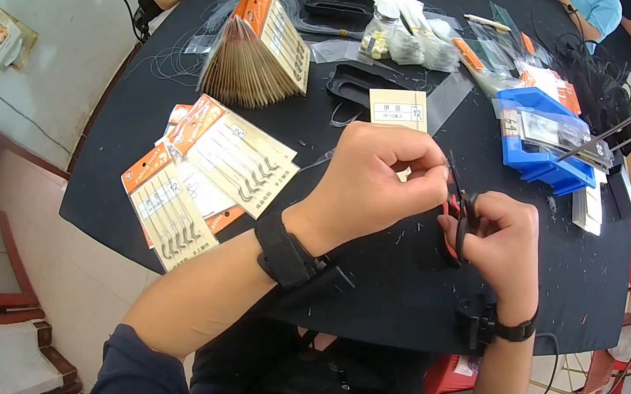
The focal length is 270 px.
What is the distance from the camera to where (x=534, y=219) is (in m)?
0.190

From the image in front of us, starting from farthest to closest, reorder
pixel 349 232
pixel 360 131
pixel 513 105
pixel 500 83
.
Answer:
pixel 500 83
pixel 513 105
pixel 349 232
pixel 360 131

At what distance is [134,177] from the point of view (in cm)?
26.7

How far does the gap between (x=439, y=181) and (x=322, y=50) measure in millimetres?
266

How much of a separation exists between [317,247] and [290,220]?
2.9cm

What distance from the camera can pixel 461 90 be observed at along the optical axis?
1.135 ft

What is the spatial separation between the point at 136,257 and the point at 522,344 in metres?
0.444

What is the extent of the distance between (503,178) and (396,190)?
252 mm

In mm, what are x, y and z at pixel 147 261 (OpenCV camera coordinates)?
(-188, 71, 257)

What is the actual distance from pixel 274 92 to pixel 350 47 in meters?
0.140

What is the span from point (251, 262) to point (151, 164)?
18.0 cm

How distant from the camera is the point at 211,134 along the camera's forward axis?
0.284 m

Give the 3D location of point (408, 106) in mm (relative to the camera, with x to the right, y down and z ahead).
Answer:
(106, -106, 290)

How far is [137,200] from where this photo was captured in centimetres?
26.4

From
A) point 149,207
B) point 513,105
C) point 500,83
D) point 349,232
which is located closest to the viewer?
point 349,232

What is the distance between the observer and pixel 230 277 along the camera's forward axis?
0.652 ft

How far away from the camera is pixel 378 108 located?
0.290 m

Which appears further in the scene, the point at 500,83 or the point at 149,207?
the point at 500,83

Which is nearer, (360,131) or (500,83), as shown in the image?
(360,131)

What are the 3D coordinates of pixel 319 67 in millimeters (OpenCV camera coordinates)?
(3, -171, 331)

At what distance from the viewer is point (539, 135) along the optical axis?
274mm

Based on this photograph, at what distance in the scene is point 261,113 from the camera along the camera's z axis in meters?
0.310
